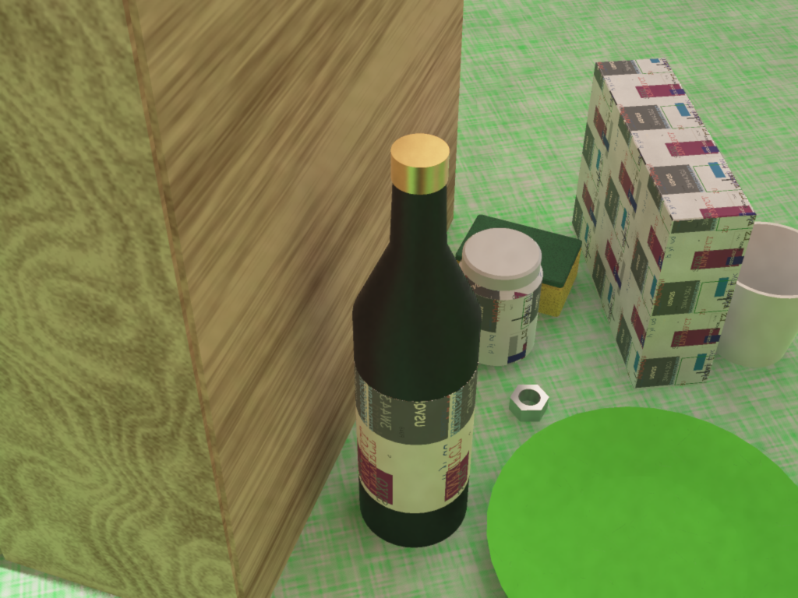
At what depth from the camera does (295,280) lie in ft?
1.965

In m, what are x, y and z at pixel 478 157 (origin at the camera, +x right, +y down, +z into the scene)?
(0.079, -0.140, 1.049)

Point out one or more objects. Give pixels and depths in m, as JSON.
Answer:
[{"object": "bottle", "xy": [415, 361], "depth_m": 0.593}, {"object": "cup", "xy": [758, 313], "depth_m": 0.791}]

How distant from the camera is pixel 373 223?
0.726 meters

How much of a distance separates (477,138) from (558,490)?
445mm

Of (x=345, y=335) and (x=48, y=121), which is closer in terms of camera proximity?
(x=48, y=121)

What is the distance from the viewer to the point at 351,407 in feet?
2.563

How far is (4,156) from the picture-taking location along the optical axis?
444mm

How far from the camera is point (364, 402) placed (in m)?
0.641

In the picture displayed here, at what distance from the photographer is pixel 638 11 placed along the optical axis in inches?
49.95

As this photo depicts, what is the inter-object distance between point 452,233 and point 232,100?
0.513 m

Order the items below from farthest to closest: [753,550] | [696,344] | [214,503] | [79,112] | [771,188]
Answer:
[771,188]
[696,344]
[753,550]
[214,503]
[79,112]

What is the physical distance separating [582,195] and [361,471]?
1.174 feet

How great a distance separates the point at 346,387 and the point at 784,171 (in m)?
0.534

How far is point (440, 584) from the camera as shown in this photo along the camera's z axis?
27.47 inches

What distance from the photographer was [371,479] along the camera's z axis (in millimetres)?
687

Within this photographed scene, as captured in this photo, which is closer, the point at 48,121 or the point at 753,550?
the point at 48,121

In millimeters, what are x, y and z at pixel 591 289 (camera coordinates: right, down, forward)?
(166, -8, 908)
